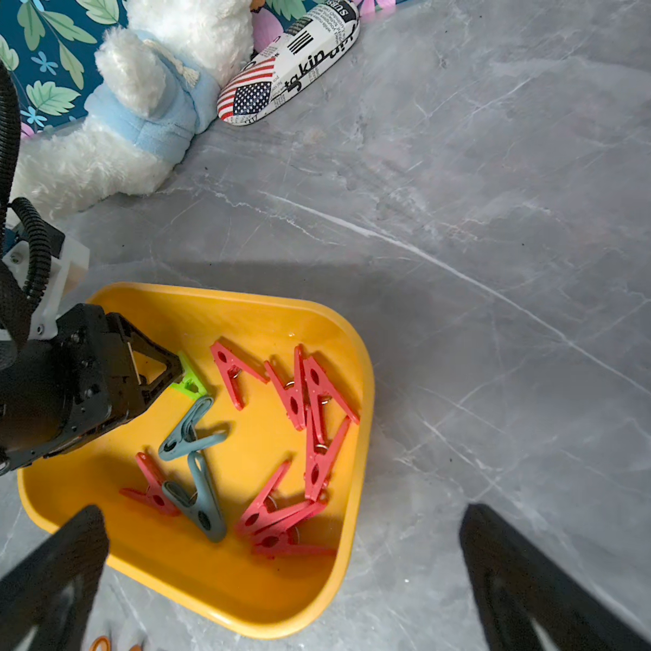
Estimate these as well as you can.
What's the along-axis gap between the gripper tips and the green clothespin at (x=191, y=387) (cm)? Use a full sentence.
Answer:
The approach-axis offset between the TCP and the green clothespin at (x=191, y=387) is 18.2 centimeters.
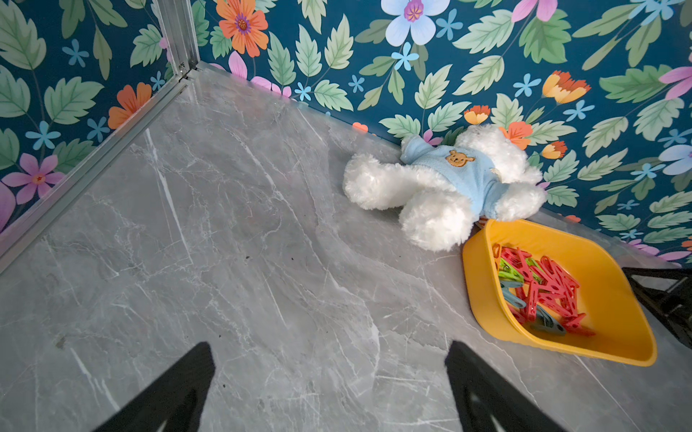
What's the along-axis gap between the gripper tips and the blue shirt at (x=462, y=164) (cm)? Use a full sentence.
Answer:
The approach-axis offset between the TCP and the blue shirt at (x=462, y=164) is 26.9 centimeters.
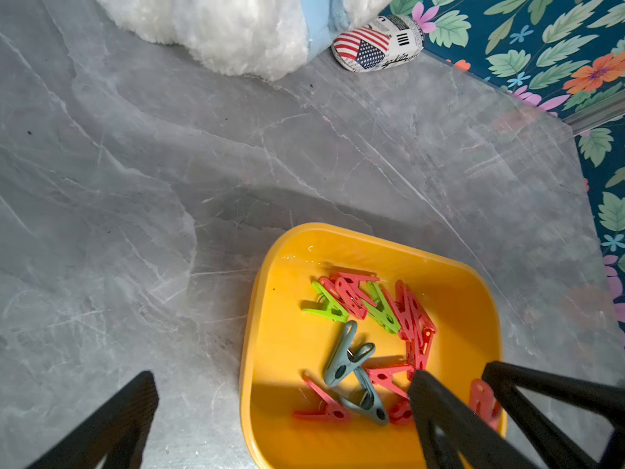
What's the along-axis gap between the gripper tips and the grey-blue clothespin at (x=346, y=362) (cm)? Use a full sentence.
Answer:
The approach-axis offset between the TCP and the grey-blue clothespin at (x=346, y=362) is 10.3 centimeters.
